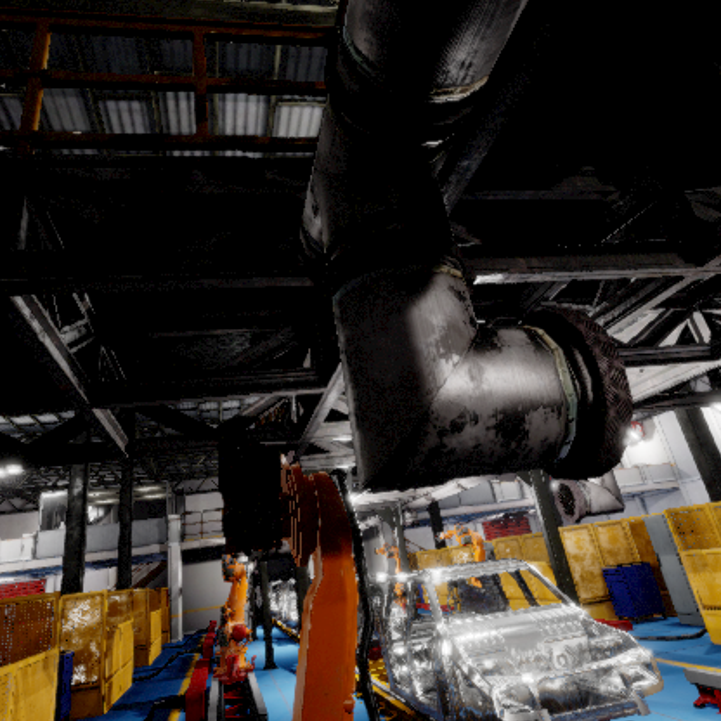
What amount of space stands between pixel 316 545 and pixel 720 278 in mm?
5322

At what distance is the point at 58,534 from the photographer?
26986 millimetres

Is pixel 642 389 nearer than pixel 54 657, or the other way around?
pixel 642 389

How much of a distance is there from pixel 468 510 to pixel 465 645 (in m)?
26.7

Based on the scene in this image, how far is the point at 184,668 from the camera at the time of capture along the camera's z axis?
1727 cm

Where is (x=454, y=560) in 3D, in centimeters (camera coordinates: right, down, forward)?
(352, 743, 2259)

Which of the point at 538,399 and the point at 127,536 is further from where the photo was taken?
the point at 127,536

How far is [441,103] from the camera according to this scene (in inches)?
65.0

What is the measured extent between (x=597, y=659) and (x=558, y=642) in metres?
0.44

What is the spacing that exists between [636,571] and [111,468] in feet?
96.2

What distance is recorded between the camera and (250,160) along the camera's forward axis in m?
3.04

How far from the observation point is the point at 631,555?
15622mm

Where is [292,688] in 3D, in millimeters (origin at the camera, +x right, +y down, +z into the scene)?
(-1425, 6461, 11971)

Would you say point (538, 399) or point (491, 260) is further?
point (491, 260)

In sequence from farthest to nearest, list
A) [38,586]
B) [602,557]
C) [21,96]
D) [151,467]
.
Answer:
[38,586] > [151,467] > [602,557] > [21,96]

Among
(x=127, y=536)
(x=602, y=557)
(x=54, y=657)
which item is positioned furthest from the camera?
(x=127, y=536)

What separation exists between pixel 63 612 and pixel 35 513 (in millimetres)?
29978

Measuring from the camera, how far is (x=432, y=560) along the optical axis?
26408 mm

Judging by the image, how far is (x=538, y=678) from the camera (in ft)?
17.3

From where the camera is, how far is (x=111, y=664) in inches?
508

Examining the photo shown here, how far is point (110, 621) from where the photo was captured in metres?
15.9

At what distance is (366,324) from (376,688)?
954 centimetres

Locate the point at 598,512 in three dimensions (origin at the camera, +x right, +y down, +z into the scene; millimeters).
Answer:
(3280, 2027, 8269)
